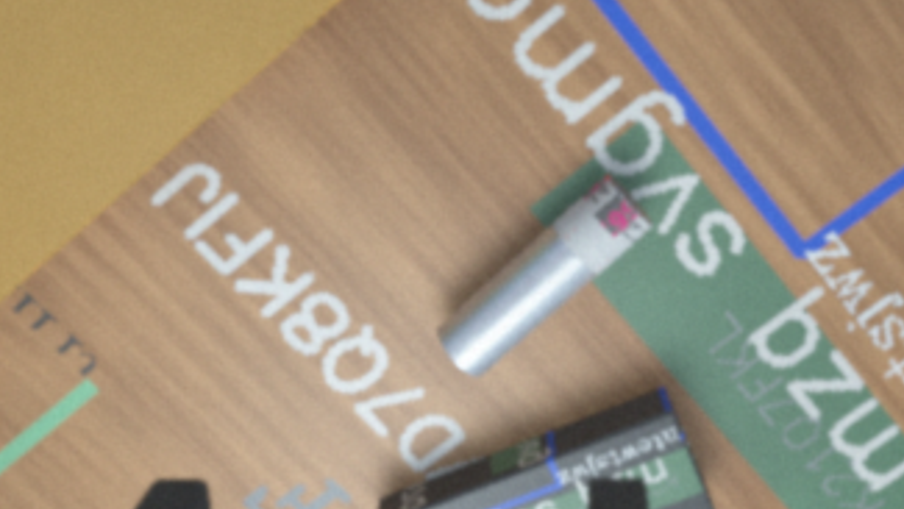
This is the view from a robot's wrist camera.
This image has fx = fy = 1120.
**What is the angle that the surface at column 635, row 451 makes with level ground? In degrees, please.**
0 degrees.

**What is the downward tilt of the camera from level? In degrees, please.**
71 degrees.

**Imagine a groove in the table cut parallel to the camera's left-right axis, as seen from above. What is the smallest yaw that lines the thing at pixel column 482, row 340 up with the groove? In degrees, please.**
44 degrees.

